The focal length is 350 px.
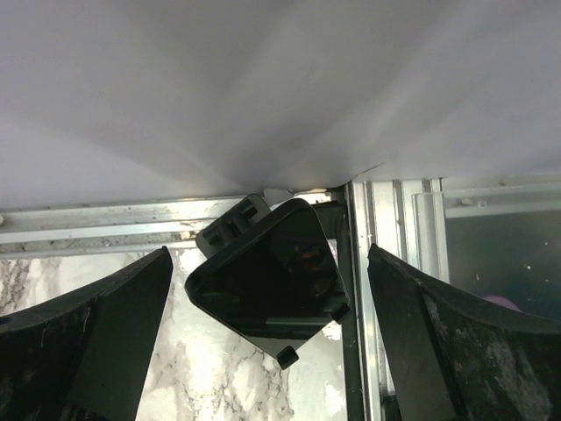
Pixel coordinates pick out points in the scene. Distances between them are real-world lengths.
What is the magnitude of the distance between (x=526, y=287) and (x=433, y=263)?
10.0 centimetres

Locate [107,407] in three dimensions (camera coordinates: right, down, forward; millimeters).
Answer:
(-49, 55, 95)

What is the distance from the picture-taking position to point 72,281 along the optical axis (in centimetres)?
29.2

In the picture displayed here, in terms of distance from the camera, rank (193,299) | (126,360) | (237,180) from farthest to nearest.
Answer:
1. (237,180)
2. (193,299)
3. (126,360)

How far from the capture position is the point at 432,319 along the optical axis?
0.085m

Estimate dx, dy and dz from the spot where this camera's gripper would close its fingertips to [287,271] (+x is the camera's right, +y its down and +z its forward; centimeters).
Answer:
(0.8, 1.2, 3.4)

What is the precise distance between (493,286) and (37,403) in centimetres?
36.9

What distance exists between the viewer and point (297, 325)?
0.780ft

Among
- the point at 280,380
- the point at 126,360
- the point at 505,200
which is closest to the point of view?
the point at 126,360

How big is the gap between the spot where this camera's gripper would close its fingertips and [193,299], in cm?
4.0

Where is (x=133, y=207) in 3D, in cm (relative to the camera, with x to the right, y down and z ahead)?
(-14.0, -0.5, 32.1)

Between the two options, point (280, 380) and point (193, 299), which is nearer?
point (193, 299)

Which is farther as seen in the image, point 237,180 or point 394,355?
point 237,180

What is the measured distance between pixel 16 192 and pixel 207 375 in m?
0.211

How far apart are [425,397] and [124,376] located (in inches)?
3.46

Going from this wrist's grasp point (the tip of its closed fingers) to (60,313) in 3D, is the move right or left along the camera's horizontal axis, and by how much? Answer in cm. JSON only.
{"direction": "left", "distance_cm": 4.7}

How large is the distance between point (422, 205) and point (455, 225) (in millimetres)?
39

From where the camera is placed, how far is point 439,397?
82mm

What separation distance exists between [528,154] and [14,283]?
420mm

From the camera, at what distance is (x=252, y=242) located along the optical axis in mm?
153

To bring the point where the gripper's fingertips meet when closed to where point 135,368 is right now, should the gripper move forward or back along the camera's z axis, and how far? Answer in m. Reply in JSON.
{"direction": "back", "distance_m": 0.036}

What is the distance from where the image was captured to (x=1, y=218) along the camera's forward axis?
1.011ft

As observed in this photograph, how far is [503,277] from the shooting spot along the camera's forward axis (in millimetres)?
335

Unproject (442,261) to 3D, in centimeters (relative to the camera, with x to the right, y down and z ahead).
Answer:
(15.3, 4.7, 32.9)

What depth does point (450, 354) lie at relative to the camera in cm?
7.7

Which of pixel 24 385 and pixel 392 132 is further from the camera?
pixel 392 132

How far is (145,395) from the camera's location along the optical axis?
0.966 ft
